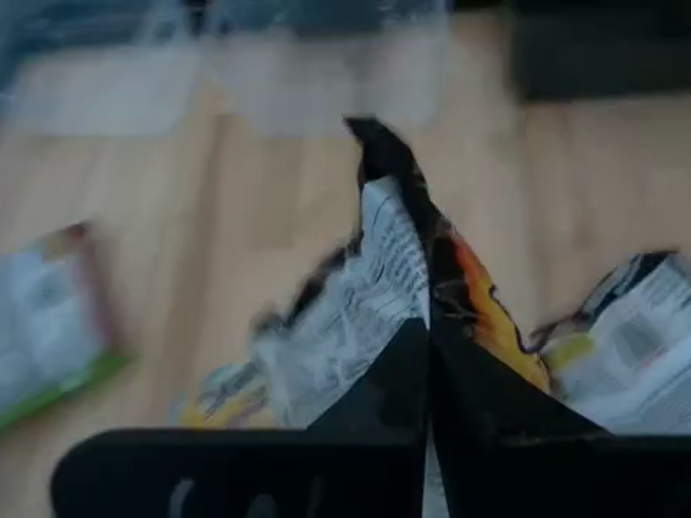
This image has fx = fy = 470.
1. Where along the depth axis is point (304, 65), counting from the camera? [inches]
17.9 inches.
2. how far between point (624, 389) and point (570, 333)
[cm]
4.1 centimetres.
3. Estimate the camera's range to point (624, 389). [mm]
239 millimetres.
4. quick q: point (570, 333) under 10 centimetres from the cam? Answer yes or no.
No.
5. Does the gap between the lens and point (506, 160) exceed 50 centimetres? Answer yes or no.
No.
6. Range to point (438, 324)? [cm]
10.1 centimetres.
